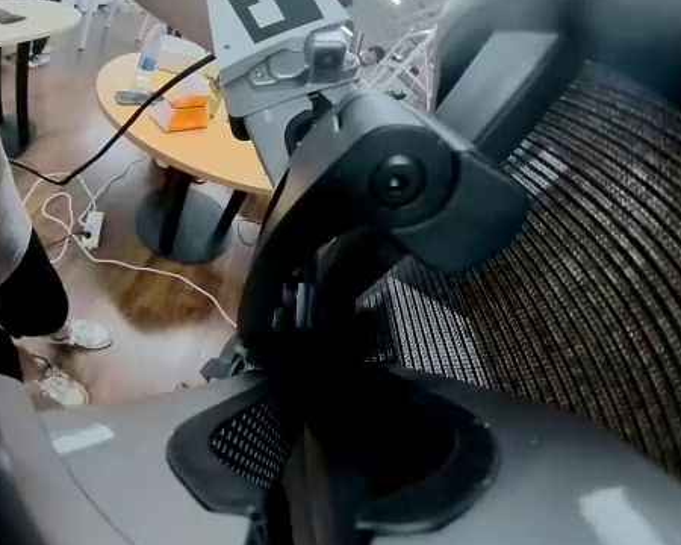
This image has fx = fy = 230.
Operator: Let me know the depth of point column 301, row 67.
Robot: 12.0 cm.
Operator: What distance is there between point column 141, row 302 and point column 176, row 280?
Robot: 19.0 cm.
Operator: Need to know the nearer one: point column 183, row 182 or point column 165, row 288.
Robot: Point column 183, row 182.
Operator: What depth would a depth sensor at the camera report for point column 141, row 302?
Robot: 78.3 cm.
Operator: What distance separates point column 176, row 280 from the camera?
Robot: 93.2 cm.
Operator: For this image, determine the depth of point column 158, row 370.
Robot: 72.3 cm.
